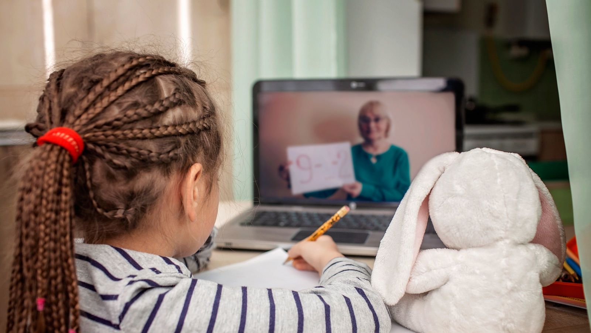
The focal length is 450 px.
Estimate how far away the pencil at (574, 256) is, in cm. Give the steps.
Edge pixels: (566, 250), (580, 263)
Physical span across the view ≈ 2.7 cm
Span in the image = √((580 − 566)² + (263 − 250)²) = 19 px
Distance = focal length × physical span / span in the image = 450 × 2.7 / 19 = 63.9 cm
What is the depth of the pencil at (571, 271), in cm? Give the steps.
Edge pixels: (563, 263), (578, 279)
Physical span across the view ≈ 2.9 cm
Span in the image = √((578 − 563)² + (279 − 263)²) = 22 px
Distance = focal length × physical span / span in the image = 450 × 2.9 / 22 = 59.3 cm
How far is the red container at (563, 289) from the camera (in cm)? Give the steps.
Edge pixels: (542, 287), (583, 292)
Physical span across the view ≈ 4.8 cm
Span in the image = √((583 − 542)² + (292 − 287)²) = 41 px
Distance = focal length × physical span / span in the image = 450 × 4.8 / 41 = 52.7 cm
